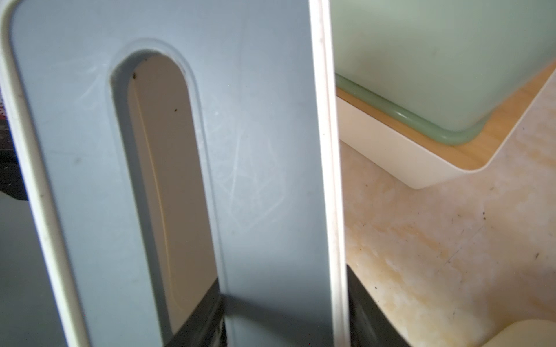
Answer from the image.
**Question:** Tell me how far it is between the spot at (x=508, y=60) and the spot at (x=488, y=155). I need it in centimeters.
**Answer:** roughly 7.9 cm

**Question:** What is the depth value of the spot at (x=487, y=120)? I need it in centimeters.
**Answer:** 14.2 cm from the camera.

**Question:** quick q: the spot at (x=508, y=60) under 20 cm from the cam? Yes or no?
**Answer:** yes

